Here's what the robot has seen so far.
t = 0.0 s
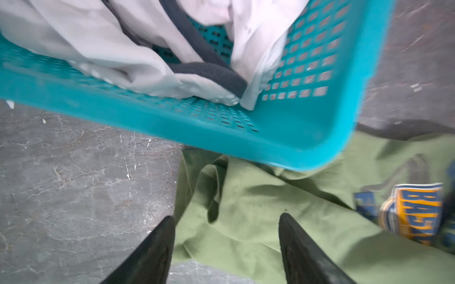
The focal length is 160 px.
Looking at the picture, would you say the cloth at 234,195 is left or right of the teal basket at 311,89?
left

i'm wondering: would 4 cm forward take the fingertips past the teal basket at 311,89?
no

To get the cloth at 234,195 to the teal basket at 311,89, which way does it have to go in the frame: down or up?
up

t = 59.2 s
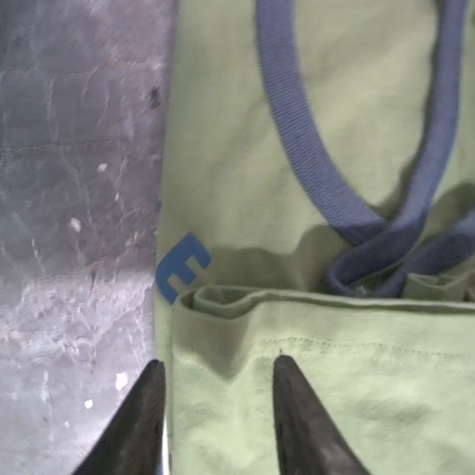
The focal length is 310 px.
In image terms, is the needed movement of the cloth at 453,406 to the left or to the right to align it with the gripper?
left

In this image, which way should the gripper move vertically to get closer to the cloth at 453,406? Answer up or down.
down

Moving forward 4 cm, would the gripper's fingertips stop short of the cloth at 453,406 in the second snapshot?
no

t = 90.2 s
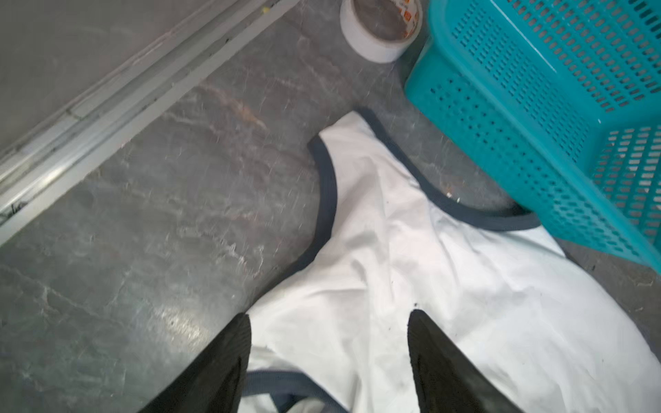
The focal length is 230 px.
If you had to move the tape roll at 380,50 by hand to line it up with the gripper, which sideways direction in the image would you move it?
left

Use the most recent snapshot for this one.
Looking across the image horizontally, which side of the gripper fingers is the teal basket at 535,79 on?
right

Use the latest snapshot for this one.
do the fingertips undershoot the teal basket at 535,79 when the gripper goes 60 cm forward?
no

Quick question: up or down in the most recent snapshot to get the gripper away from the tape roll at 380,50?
down

